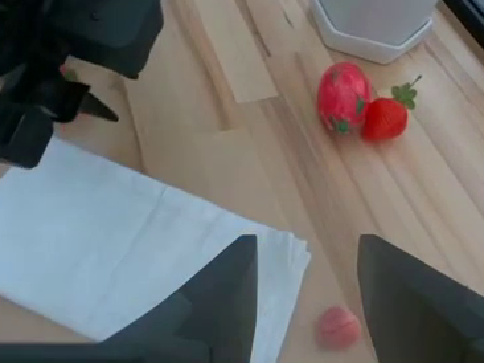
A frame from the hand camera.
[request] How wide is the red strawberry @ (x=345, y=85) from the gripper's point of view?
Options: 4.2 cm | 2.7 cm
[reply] 4.2 cm
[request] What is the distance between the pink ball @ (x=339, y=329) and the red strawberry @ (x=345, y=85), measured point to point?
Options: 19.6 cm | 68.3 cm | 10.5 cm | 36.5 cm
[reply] 19.6 cm
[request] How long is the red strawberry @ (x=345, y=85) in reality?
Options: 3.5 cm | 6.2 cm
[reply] 6.2 cm
